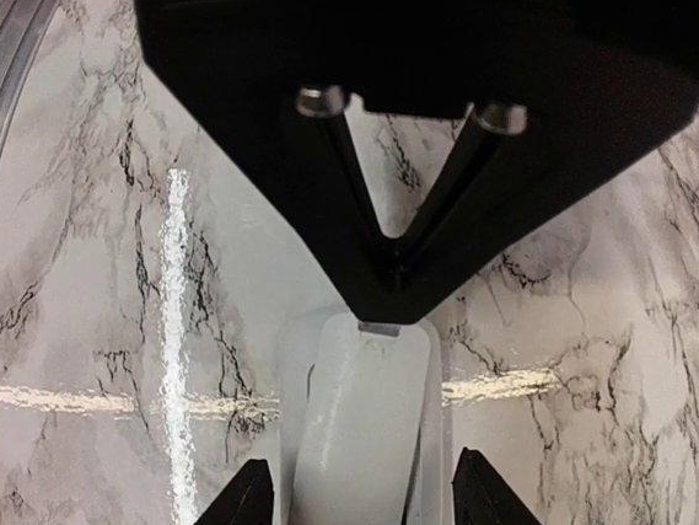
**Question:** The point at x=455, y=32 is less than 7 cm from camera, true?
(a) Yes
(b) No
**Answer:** a

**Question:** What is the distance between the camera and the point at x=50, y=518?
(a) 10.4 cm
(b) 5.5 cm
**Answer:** a

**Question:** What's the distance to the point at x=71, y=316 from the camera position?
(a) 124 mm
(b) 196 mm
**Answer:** a

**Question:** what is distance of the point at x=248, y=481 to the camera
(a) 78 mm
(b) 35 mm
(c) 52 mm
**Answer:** a

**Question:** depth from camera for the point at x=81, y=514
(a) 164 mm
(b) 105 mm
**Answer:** b

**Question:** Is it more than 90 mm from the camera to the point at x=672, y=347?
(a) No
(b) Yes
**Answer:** b

